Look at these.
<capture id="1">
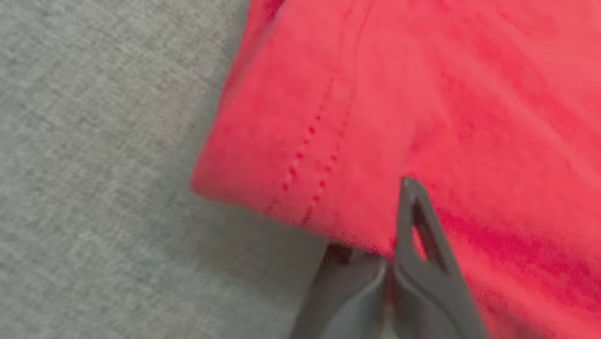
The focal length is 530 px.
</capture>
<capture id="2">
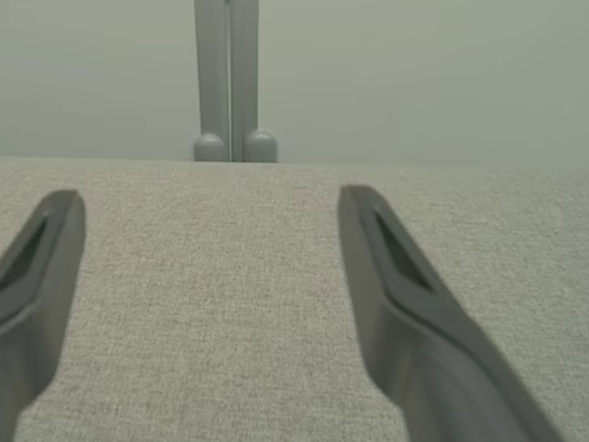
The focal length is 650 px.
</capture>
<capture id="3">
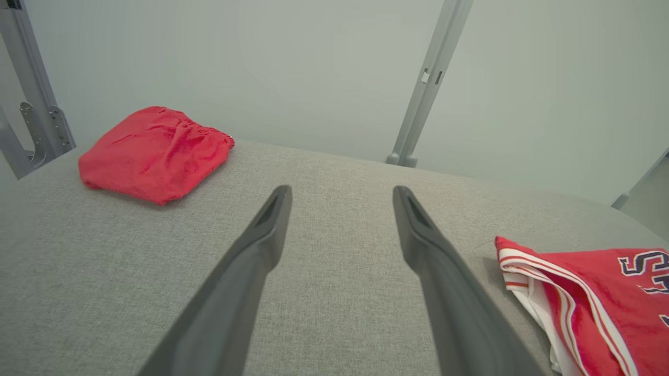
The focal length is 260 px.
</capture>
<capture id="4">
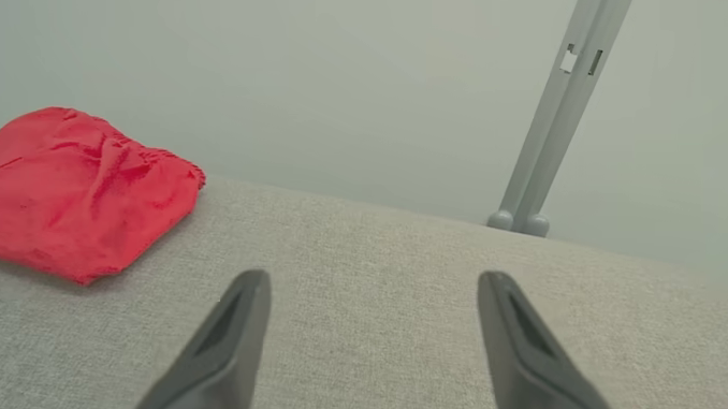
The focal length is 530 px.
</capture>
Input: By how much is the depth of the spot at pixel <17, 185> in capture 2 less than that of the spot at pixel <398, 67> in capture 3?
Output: 8.6in.
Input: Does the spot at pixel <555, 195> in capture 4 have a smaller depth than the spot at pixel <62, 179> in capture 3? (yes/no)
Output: No.
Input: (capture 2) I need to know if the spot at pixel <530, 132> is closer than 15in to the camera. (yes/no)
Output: No.
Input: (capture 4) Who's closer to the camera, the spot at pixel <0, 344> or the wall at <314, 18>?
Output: The spot at pixel <0, 344>.
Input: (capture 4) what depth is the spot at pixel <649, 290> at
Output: 17.0in.
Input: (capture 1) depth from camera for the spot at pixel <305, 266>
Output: 4.7in.
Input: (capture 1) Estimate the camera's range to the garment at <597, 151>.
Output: 6.1in.
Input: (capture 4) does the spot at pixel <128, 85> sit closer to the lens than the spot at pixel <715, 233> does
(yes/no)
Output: Yes.
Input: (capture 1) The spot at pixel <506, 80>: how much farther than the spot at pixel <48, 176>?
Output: 2.2in.
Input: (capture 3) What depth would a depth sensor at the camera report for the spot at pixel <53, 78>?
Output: 22.3in.
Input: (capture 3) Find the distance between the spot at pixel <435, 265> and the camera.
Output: 3.0in.
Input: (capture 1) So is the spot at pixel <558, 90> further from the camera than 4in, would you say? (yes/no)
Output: Yes.
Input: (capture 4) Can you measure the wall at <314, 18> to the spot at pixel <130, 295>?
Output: 18.2in.
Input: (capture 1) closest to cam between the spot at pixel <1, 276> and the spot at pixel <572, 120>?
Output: The spot at pixel <1, 276>.
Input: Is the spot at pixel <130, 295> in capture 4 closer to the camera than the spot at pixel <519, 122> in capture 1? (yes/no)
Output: No.
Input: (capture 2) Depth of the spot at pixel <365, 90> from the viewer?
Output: 28.0in.
